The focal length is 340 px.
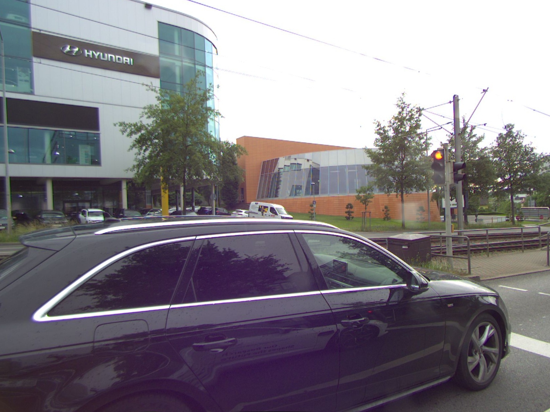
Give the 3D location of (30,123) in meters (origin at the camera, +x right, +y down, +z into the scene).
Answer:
(-20.40, -6.61, 28.36)

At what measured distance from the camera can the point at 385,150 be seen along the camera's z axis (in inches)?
1449

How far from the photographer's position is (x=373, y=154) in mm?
37938

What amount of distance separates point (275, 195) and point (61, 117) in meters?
35.5

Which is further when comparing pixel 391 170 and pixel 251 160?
pixel 251 160

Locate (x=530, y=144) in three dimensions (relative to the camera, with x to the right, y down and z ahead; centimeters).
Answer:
(3574, -831, 4726)

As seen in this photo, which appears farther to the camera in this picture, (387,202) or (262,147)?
(262,147)

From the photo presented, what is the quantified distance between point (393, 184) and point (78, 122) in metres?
32.6

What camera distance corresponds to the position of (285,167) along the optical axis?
194 ft

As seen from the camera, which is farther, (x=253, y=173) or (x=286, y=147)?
(x=286, y=147)

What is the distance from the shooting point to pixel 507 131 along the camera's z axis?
160 ft

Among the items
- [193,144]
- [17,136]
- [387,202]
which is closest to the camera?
[193,144]

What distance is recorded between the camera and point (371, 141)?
3967 centimetres

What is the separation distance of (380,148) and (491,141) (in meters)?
24.1

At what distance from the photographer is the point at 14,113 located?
2774cm

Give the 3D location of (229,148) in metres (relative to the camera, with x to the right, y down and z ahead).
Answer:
(-3.50, -4.27, 26.10)

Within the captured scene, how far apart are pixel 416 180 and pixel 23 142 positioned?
129 ft

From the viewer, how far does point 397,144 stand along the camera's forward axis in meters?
34.6

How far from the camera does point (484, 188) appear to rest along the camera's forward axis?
50.6 metres

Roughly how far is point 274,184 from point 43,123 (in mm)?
37040

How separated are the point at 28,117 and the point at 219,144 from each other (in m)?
17.0

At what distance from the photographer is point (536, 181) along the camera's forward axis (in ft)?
146

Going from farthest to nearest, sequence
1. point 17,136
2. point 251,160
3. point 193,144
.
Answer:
1. point 251,160
2. point 17,136
3. point 193,144
